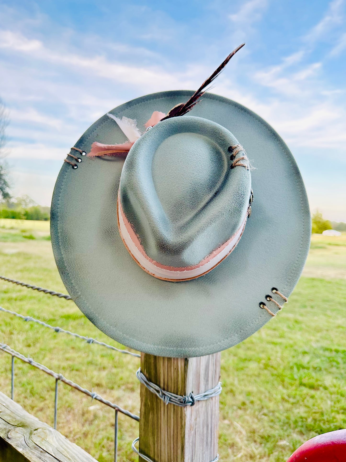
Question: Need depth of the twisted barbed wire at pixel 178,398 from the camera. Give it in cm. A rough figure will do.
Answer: 53 cm

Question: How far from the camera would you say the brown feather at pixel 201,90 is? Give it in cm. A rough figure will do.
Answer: 56 cm

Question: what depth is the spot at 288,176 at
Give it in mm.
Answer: 599 mm

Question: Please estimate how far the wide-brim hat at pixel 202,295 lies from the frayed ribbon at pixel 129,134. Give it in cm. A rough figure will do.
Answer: 28 cm

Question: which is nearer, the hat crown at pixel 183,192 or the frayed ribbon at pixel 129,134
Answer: the hat crown

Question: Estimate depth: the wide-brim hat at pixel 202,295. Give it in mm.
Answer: 544 mm

